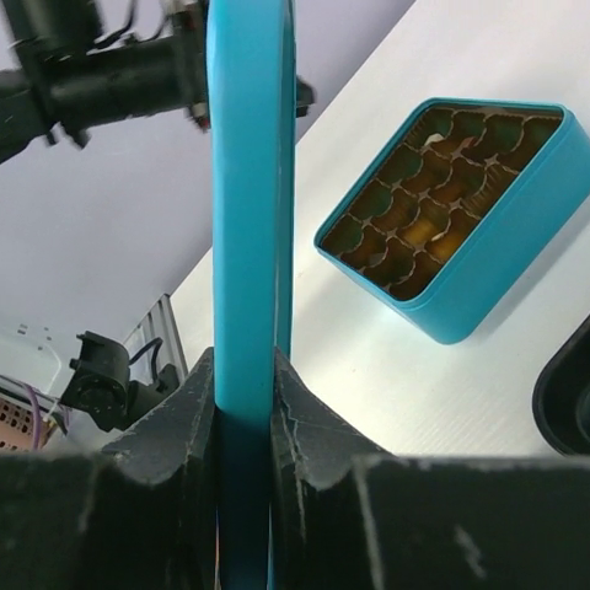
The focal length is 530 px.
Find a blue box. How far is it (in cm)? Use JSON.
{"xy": [478, 181], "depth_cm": 43.5}
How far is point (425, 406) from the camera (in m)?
0.392
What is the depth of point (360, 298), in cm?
51.8
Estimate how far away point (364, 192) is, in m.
0.523
